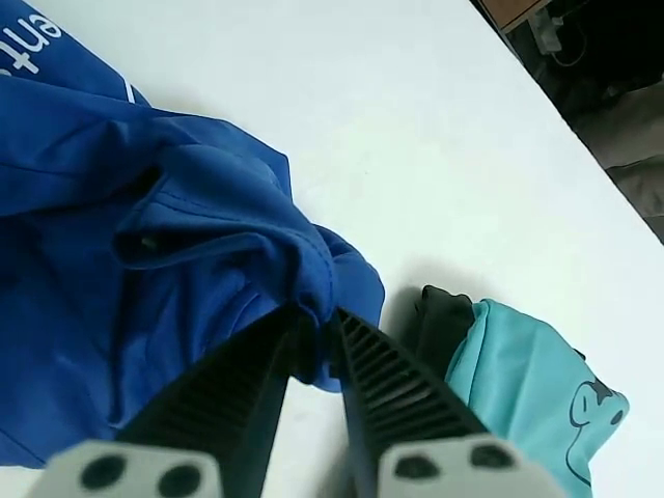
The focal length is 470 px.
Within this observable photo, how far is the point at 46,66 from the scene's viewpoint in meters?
0.195

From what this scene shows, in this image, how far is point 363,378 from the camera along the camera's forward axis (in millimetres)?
105

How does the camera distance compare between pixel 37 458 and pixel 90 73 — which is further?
pixel 90 73

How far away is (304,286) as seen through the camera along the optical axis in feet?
0.473

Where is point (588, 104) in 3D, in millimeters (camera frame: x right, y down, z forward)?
(889, -525, 1697)

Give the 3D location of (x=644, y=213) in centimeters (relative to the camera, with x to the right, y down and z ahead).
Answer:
(75.6, -9.1, 117.5)

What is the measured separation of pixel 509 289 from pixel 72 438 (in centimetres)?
27.7

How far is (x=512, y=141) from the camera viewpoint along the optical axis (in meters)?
0.366

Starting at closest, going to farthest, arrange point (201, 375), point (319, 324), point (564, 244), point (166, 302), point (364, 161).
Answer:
point (201, 375) → point (319, 324) → point (166, 302) → point (364, 161) → point (564, 244)

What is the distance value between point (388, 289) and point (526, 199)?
14.9cm

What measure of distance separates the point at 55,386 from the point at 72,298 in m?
0.033

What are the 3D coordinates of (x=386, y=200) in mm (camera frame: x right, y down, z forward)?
(28, -31, 300)

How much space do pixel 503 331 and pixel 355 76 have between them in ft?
0.608

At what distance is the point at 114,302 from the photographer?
18.7 centimetres

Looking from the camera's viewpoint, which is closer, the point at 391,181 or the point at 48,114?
the point at 48,114

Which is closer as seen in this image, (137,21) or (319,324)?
(319,324)

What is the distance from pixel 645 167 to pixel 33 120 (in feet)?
4.303

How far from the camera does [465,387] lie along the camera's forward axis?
23.8 cm

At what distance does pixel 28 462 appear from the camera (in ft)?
0.551

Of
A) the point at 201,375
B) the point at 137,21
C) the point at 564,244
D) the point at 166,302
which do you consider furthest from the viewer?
the point at 564,244

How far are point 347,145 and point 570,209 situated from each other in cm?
20.6

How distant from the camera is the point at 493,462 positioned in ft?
0.247

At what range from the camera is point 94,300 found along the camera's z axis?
185 millimetres
